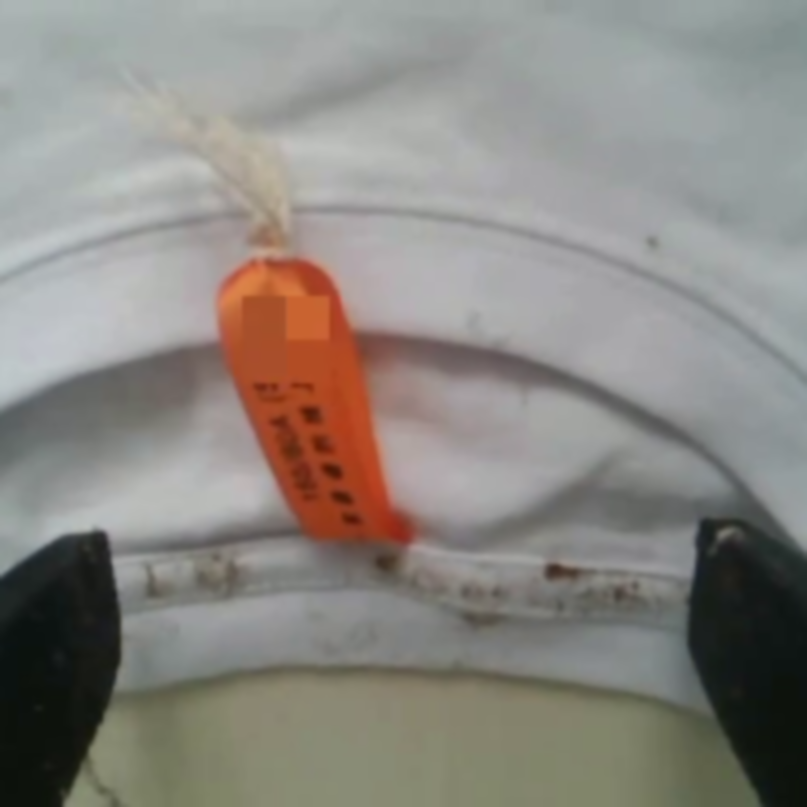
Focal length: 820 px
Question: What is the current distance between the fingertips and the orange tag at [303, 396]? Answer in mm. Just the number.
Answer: 33

